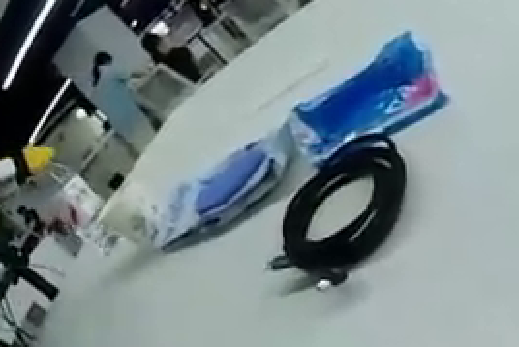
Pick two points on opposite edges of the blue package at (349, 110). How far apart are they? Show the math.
Physical size ~ 13.4 cm
Edges: (297, 139), (431, 65)
Size in pixels = sqrt((431 - 297)**2 + (139 - 65)**2) = 153 px
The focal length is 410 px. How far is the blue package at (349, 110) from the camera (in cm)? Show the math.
Distance = focal length * physical size / size in pixels = 410 * 13.4 / 153 = 35.9 cm
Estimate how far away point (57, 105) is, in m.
4.882
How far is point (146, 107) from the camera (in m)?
3.726
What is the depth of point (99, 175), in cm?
473.4
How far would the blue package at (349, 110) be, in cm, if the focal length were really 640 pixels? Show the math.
Distance = focal length * physical size / size in pixels = 640 * 13.4 / 153 = 56.1 cm
